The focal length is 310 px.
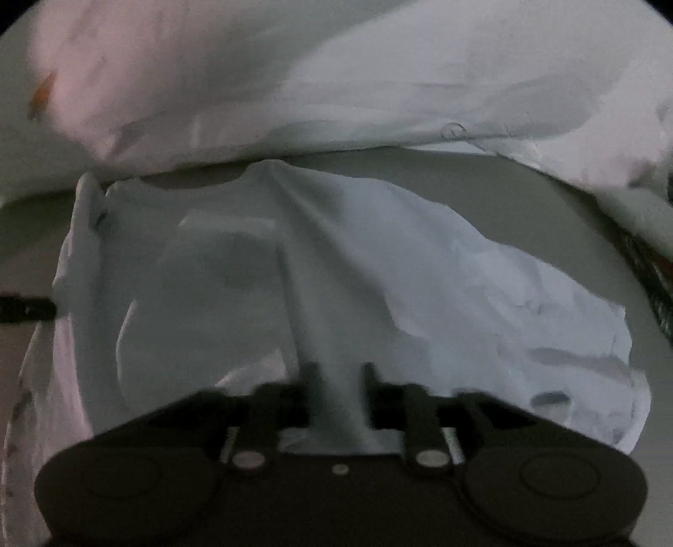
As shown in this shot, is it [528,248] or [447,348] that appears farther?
[528,248]

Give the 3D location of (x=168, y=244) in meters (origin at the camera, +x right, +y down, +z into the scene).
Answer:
(-0.151, -0.041, 0.243)

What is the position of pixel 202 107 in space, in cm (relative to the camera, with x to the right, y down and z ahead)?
(-13.3, -17.6, 23.9)

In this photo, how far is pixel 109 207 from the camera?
275 millimetres

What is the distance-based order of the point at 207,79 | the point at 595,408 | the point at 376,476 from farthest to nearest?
1. the point at 207,79
2. the point at 595,408
3. the point at 376,476

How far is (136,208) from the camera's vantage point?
0.276 m

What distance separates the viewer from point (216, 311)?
0.679ft

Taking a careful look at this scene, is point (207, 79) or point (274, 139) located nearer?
point (207, 79)

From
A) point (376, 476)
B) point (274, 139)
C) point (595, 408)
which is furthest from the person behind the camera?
point (274, 139)

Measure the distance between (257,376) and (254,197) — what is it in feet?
0.607

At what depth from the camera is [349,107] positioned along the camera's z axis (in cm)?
26.8

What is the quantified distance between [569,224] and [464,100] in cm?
19.7

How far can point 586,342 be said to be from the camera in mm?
203

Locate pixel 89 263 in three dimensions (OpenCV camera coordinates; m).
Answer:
(-0.231, -0.026, 0.217)

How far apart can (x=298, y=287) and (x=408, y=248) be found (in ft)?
0.315

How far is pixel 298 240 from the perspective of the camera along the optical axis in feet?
0.834

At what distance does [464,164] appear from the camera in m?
0.355

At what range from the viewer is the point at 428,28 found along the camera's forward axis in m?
0.207

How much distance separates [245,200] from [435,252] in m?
0.182

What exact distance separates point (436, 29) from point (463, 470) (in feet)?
1.084

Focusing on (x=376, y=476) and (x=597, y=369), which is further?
(x=597, y=369)

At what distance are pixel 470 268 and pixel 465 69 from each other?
210mm

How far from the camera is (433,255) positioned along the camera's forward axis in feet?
0.818
